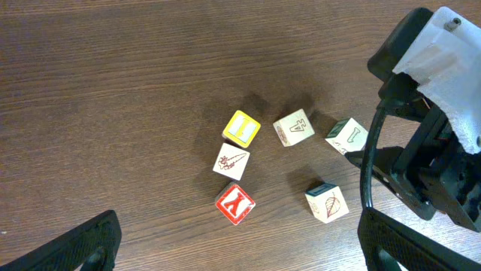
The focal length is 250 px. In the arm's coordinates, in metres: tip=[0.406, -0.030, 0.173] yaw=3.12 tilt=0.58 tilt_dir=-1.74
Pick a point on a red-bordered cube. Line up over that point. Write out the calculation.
Red-bordered cube: at (234, 202)
Where the gripper would land: (226, 187)
Gap right in the image ~ 0.008 m
Gap up in the image ~ -0.015 m
Image right, in the arm's axes = (cos(yaw), sin(yaw)) = (cos(3.12), sin(3.12)) = (-1.000, 0.022)
Image up, in the arm's axes = (-sin(yaw), cos(yaw)) = (-0.022, -1.000)
Move = gap right * image right + gap up * image up = 0.008 * (-1.000, 0.022) + (-0.015) * (-0.022, -1.000) = (-0.008, 0.015) m
Target = tip + move = (0.406, -0.030) + (-0.008, 0.015) = (0.398, -0.015) m
Distance to move = sqrt((-0.008)**2 + 0.015**2) = 0.017 m
Lined up to begin with (within 0.02 m)? 0.017 < 0.02, so yes
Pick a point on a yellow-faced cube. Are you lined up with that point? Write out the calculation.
Yellow-faced cube: at (241, 130)
Where the gripper would land: (226, 187)
Gap right in the image ~ 0.015 m
Gap up in the image ~ 0.058 m
Image right, in the arm's axes = (cos(yaw), sin(yaw)) = (cos(3.12), sin(3.12)) = (-1.000, 0.022)
Image up, in the arm's axes = (-sin(yaw), cos(yaw)) = (-0.022, -1.000)
Move = gap right * image right + gap up * image up = 0.015 * (-1.000, 0.022) + 0.058 * (-0.022, -1.000) = (-0.016, -0.058) m
Target = tip + move = (0.406, -0.030) + (-0.016, -0.058) = (0.390, -0.088) m
Distance to move = sqrt((-0.016)**2 + (-0.058)**2) = 0.060 m
Lined up (within 0.02 m)? 0.060 >= 0.02, so no
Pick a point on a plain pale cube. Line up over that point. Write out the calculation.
Plain pale cube: at (293, 127)
Where the gripper would land: (226, 187)
Gap right in the image ~ 0.070 m
Gap up in the image ~ 0.064 m
Image right, in the arm's axes = (cos(yaw), sin(yaw)) = (cos(3.12), sin(3.12)) = (-1.000, 0.022)
Image up, in the arm's axes = (-sin(yaw), cos(yaw)) = (-0.022, -1.000)
Move = gap right * image right + gap up * image up = 0.070 * (-1.000, 0.022) + 0.064 * (-0.022, -1.000) = (-0.071, -0.062) m
Target = tip + move = (0.406, -0.030) + (-0.071, -0.062) = (0.335, -0.092) m
Distance to move = sqrt((-0.071)**2 + (-0.062)**2) = 0.094 m
Lined up to begin with (within 0.02 m)? 0.094 >= 0.02, so no
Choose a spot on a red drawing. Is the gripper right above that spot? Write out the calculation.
Red drawing: at (224, 165)
Where the gripper would land: (226, 187)
Gap right in the image ~ -0.002 m
Gap up in the image ~ 0.023 m
Image right, in the arm's axes = (cos(yaw), sin(yaw)) = (cos(3.12), sin(3.12)) = (-1.000, 0.022)
Image up, in the arm's axes = (-sin(yaw), cos(yaw)) = (-0.022, -1.000)
Move = gap right * image right + gap up * image up = -0.002 * (-1.000, 0.022) + 0.023 * (-0.022, -1.000) = (0.001, -0.023) m
Target = tip + move = (0.406, -0.030) + (0.001, -0.023) = (0.407, -0.053) m
Distance to move = sqrt(0.001**2 + (-0.023)**2) = 0.023 m
Lined up (within 0.02 m)? 0.023 >= 0.02, so no
